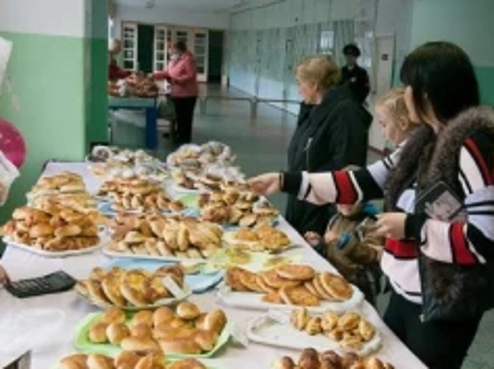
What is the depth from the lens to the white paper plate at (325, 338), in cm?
202.0
